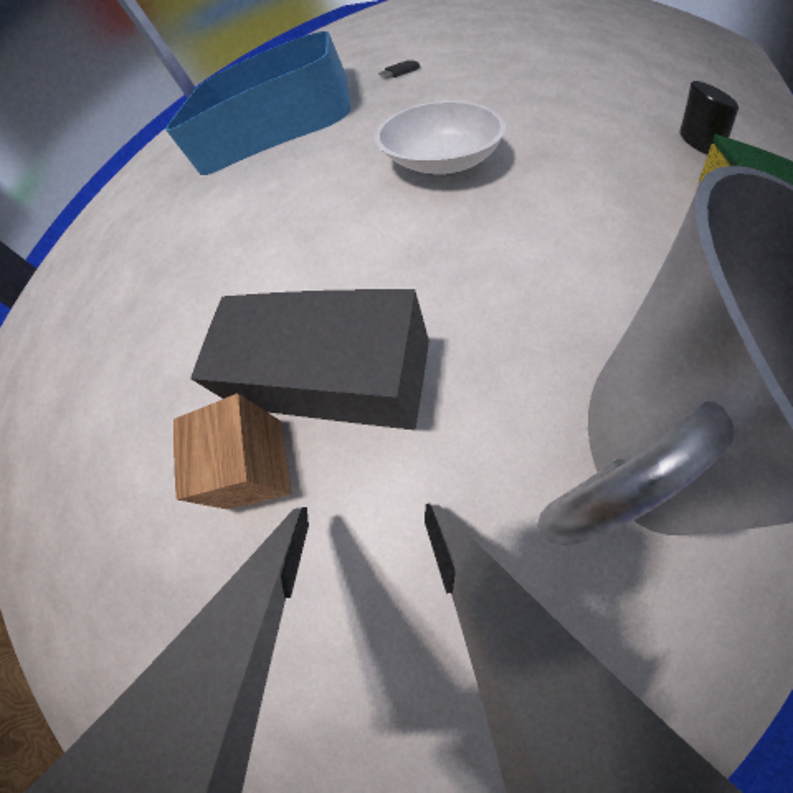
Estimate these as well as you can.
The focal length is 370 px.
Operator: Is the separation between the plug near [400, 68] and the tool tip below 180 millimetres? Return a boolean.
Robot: false
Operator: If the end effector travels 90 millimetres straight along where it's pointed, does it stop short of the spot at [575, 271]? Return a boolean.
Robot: false
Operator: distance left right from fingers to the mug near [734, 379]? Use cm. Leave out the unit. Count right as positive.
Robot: 5.9
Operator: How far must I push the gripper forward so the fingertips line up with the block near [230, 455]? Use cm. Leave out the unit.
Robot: 0.6
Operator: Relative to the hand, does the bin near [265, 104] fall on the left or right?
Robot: left
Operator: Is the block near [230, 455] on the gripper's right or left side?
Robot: left
